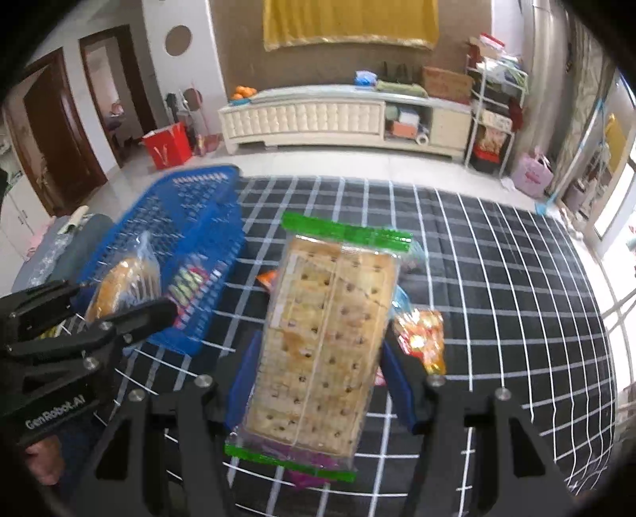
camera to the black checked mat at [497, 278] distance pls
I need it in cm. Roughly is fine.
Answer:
~31 cm
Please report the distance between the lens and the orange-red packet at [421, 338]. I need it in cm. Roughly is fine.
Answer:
~26 cm
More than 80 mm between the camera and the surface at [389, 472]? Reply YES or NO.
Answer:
YES
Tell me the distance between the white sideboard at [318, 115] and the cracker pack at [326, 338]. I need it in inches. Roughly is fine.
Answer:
~62 in
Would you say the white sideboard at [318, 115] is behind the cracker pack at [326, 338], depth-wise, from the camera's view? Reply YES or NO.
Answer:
YES
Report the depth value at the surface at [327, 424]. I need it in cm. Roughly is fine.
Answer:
~9 cm
